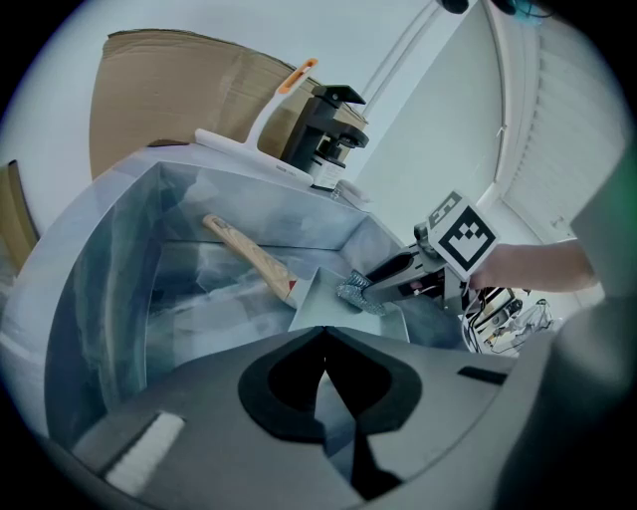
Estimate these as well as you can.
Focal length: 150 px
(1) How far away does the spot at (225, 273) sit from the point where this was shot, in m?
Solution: 0.209 m
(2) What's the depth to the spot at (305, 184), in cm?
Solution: 24.2 cm
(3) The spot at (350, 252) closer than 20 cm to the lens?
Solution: no
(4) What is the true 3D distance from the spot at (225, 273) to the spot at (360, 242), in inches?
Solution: 12.1 in
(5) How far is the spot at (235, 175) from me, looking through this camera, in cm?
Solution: 17.6 cm
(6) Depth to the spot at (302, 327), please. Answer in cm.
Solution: 19.8 cm
